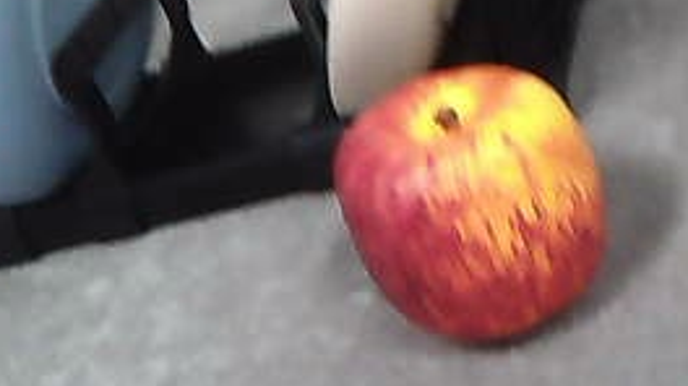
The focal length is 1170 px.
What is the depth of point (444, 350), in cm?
34.1
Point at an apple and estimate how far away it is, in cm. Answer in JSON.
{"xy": [470, 176], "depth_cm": 29.3}
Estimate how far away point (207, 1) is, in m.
0.662
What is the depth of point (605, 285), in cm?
33.3
